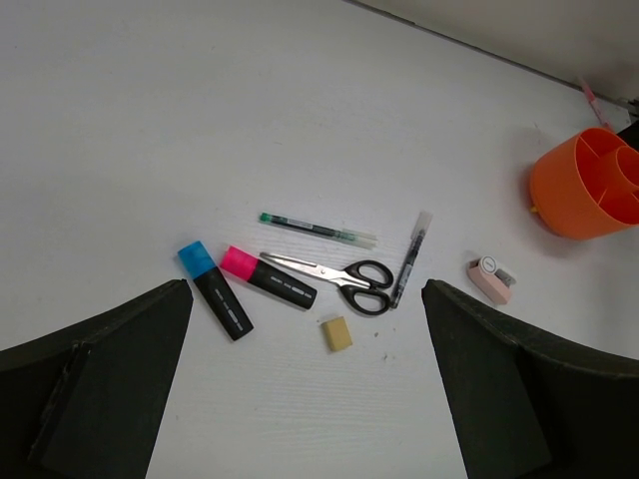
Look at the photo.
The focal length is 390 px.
Q: Looking at this photo, what's the depth of the green pen seen at (x=346, y=237) (m)?
A: Around 0.459 metres
Q: The gripper needs to line up with the green pen seen at (x=346, y=237); what side-to-side move does that take (m)?
A: Right: 0.036 metres
Q: How far are the tips of the gripper jaws from the blue-capped marker (m)?
A: Around 0.253 metres
